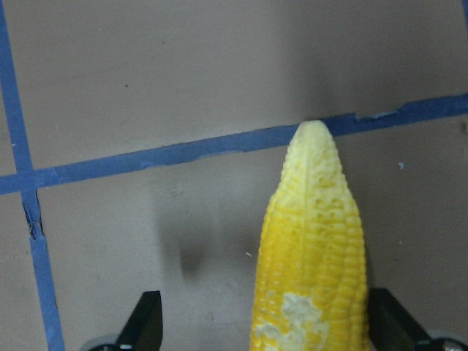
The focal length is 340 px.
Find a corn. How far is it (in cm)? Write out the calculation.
Pixel: (314, 264)
Opposite edges: (261, 235), (363, 235)
Apparent size = 363 - 261 = 102 px
Actual size ≈ 4.2 cm
Depth = focal length * actual size / apparent size = 340 * 4.2 / 102 = 14.0 cm
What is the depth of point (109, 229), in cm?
18.0
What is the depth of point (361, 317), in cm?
13.1
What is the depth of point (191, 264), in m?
0.175
